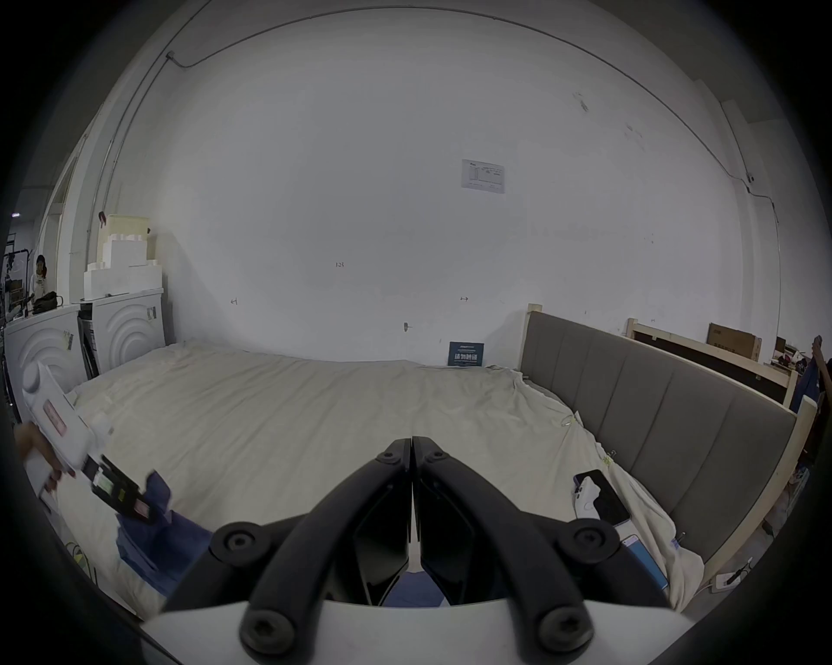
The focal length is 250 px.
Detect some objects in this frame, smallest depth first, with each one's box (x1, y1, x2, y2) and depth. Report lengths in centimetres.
1. white paper notice: [462, 160, 504, 193]; 102.9 cm
2. dark blue sign: [448, 342, 484, 367]; 121.4 cm

